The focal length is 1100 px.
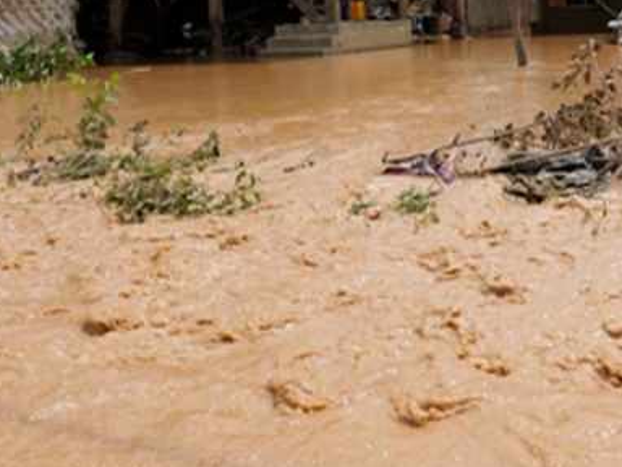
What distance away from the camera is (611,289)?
4092 millimetres

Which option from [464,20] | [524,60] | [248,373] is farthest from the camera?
[464,20]

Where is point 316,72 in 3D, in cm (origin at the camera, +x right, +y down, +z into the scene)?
(11, -241, 1668)

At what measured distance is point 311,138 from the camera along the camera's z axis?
9072 mm

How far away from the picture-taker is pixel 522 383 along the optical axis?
3.36 m

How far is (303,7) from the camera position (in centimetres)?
2149

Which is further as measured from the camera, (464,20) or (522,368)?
(464,20)

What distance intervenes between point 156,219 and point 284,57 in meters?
14.8

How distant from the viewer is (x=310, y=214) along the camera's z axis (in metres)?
5.76

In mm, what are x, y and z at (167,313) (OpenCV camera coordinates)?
(-503, 287, 4311)

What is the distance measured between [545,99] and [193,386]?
837 centimetres

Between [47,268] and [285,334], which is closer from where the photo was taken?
[285,334]

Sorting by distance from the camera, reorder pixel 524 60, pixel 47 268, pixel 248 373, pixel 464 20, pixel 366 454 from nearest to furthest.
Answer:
pixel 366 454 → pixel 248 373 → pixel 47 268 → pixel 524 60 → pixel 464 20

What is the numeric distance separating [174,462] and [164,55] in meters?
20.5

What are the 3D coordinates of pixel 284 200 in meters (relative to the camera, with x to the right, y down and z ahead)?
(-0.13, -0.19, 6.22)

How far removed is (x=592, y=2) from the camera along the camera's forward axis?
30.9 m

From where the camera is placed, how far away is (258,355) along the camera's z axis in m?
3.81

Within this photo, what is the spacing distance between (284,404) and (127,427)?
43cm

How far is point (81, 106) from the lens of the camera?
13.0 meters

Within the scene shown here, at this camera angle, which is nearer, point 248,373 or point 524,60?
point 248,373

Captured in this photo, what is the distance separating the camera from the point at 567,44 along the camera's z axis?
76.0 ft

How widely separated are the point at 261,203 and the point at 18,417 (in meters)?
2.82

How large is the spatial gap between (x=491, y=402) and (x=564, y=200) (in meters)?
2.51
